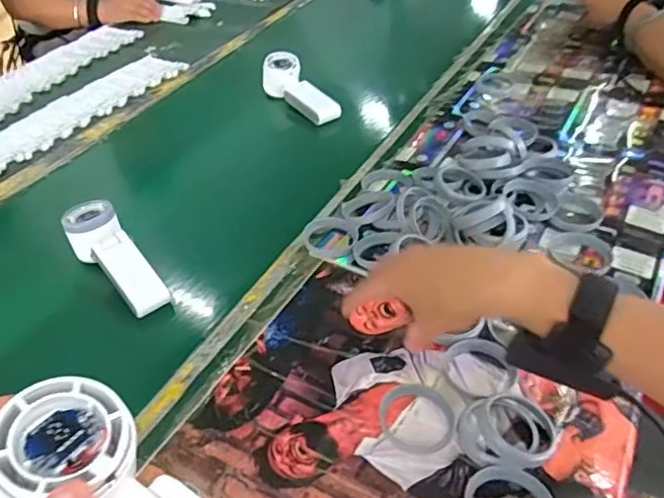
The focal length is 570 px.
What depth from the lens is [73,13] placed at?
118.6 cm

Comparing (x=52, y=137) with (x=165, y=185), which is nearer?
(x=52, y=137)

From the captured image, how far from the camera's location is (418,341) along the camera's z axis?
432mm

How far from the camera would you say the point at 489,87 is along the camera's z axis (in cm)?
88.6

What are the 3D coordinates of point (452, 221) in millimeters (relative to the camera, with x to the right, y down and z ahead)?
(127, -29, 630)

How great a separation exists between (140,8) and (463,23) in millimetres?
749

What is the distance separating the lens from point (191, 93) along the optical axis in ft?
6.423

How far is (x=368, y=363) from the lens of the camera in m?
0.510

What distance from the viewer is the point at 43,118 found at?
0.866 m

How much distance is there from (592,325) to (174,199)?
1840 millimetres

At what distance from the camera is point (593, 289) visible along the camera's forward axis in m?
0.360

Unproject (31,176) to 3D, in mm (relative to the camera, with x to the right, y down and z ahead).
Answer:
(-433, -105, 774)

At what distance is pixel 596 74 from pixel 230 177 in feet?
4.786

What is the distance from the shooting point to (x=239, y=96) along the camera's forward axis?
208.8 centimetres

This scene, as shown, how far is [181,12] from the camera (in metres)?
1.196

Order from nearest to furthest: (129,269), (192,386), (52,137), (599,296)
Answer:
1. (599,296)
2. (192,386)
3. (129,269)
4. (52,137)

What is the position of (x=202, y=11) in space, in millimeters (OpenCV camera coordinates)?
(-279, -506, 1204)

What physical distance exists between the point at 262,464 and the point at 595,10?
97.6cm

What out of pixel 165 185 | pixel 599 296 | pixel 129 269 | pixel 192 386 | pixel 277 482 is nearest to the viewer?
pixel 599 296

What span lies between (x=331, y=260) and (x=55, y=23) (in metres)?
0.993

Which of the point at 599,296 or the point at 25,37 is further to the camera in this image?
the point at 25,37

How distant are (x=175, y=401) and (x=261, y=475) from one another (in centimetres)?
10.8

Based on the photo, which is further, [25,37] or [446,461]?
[25,37]
